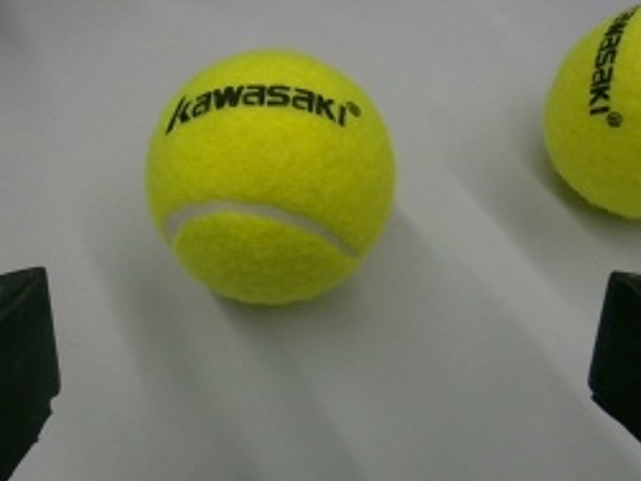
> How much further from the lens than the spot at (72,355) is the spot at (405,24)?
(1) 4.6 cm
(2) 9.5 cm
(2)
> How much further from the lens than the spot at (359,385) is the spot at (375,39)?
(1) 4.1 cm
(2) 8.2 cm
(2)
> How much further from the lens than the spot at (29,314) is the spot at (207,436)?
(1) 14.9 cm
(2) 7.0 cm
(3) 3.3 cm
(2)
